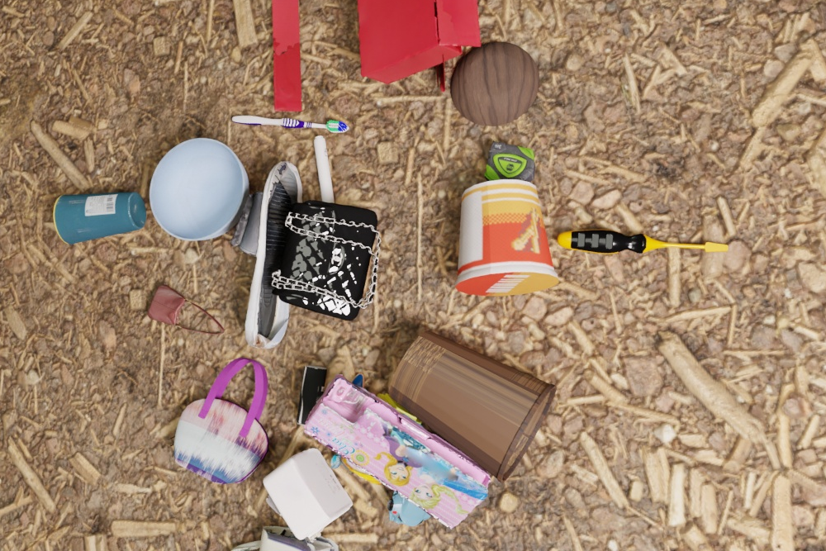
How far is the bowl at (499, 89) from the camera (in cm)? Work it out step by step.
Endpoints: (450, 83), (538, 83)
Physical size ≈ 11.9 cm
Size in pixels = 538 - 450 = 88 px
Focal length ≈ 760 px
Depth = focal length · physical size / size in pixels = 760 · 11.9 / 88 = 102.8 cm
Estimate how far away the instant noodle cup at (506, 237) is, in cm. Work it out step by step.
Endpoints: (506, 179), (506, 295)
Physical size ≈ 14.7 cm
Size in pixels = 295 - 179 = 116 px
Depth = focal length · physical size / size in pixels = 760 · 14.7 / 116 = 96.3 cm
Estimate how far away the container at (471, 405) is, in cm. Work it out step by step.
Endpoints: (401, 358), (533, 438)
Physical size ≈ 19.1 cm
Size in pixels = √((533 - 401)² + (438 - 358)²) = 154 px
Depth = focal length · physical size / size in pixels = 760 · 19.1 / 154 = 94.3 cm
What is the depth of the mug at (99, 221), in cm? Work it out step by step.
Endpoints: (53, 219), (146, 215)
Physical size ≈ 14.3 cm
Size in pixels = √((146 - 53)² + (219 - 215)²) = 93 px
Depth = focal length · physical size / size in pixels = 760 · 14.3 / 93 = 116.9 cm
